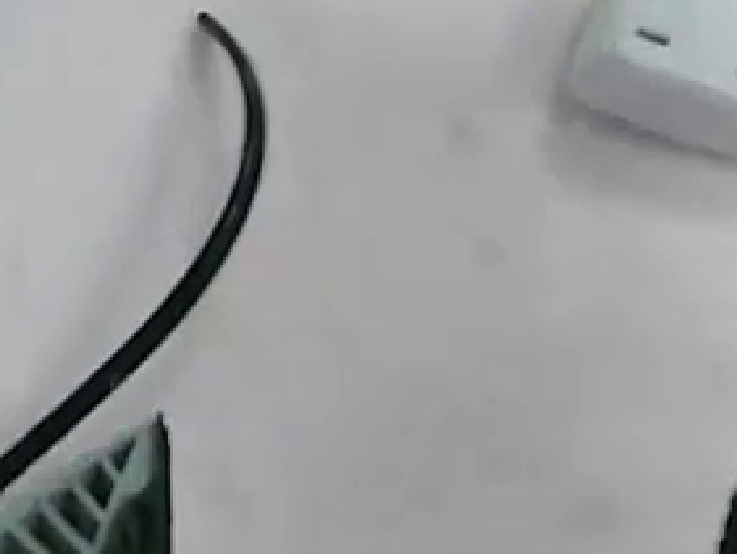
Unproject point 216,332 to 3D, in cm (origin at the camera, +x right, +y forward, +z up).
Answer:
(-3.0, 23.4, -1.1)

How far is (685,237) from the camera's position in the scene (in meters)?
0.252

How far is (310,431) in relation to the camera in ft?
0.759

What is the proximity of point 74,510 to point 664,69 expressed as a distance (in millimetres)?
165

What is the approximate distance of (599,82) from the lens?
9.59 inches

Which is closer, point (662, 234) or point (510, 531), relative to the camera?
point (510, 531)

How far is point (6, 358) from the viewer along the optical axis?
22.8 centimetres

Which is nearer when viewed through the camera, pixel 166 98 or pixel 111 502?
pixel 111 502

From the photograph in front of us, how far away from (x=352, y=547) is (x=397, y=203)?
70 mm

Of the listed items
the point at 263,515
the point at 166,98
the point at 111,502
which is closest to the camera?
the point at 111,502

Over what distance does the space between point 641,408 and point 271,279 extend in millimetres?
77

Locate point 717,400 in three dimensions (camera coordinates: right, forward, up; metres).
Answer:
(0.068, 0.243, -0.024)

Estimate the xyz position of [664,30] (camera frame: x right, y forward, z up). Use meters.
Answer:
(0.058, 0.239, 0.048)

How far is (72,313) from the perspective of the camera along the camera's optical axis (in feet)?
0.761

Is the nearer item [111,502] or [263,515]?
[111,502]

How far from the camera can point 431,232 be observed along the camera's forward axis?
24.5cm

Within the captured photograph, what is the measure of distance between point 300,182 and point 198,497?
0.221ft

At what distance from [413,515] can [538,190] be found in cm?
7.2

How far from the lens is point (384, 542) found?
0.745ft

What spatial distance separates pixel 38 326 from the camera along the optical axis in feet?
0.756

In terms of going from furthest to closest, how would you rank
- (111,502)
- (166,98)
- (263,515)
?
(166,98) → (263,515) → (111,502)

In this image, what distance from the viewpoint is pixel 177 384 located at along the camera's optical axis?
0.756 ft

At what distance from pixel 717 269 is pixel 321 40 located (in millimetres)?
94
